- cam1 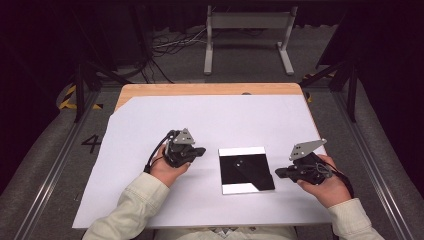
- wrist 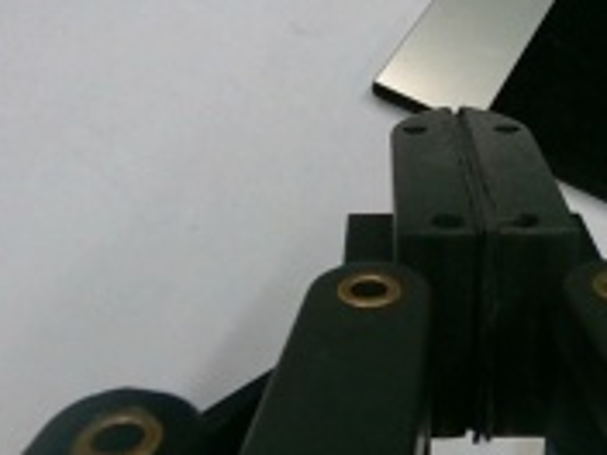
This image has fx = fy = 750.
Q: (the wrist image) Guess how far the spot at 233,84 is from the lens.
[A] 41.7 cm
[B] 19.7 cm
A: [B]
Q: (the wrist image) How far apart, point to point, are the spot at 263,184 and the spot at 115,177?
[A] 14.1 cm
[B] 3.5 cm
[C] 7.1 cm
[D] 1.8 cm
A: [B]
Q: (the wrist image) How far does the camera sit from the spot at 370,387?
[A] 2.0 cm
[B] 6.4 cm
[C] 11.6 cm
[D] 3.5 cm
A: [B]
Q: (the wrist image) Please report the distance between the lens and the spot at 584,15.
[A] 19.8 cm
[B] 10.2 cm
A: [A]
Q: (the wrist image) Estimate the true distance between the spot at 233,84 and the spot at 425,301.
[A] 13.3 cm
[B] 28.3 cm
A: [A]
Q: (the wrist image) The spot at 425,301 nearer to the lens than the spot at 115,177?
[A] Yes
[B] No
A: [A]
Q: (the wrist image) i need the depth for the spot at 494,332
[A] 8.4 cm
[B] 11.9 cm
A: [A]
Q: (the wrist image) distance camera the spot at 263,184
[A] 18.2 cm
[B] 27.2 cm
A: [A]
